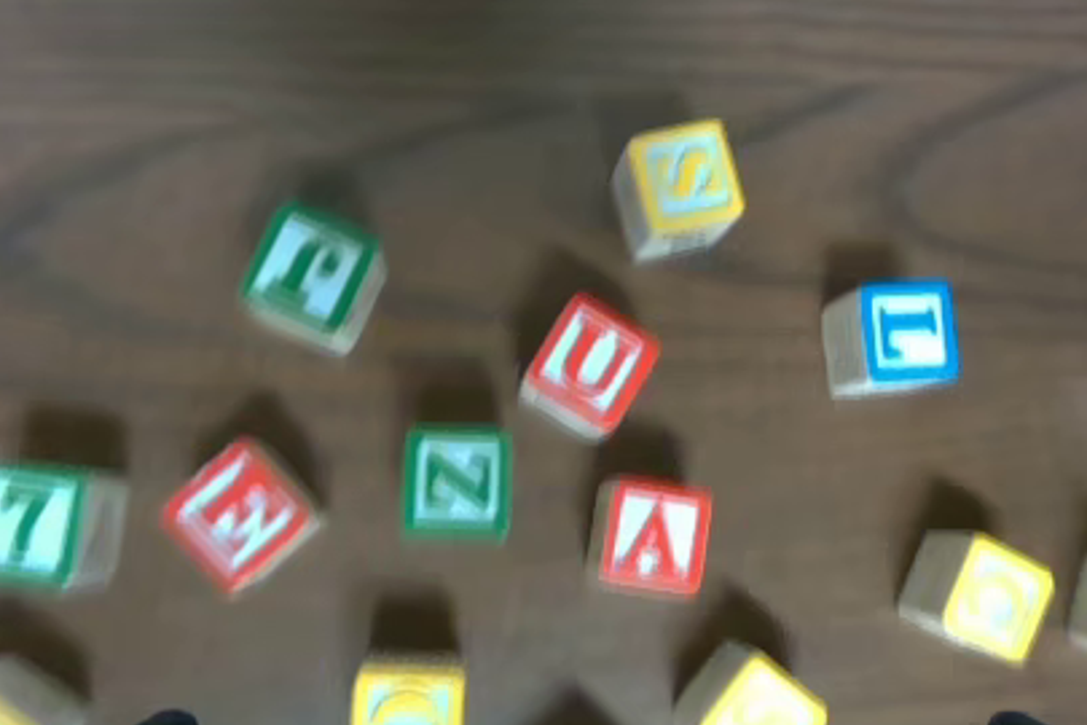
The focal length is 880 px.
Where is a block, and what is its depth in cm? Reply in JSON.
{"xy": [972, 597], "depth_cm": 26.6}
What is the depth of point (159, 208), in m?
0.270
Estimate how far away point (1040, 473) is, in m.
0.304
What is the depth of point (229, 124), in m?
0.274
